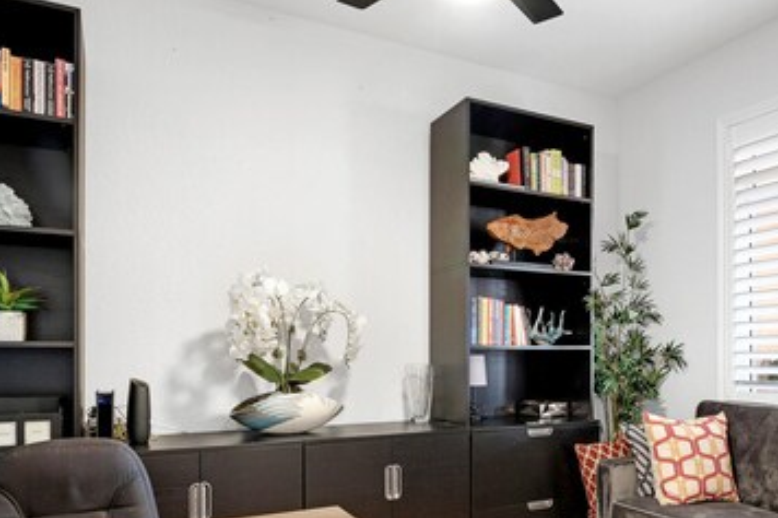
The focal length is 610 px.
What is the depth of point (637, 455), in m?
2.98
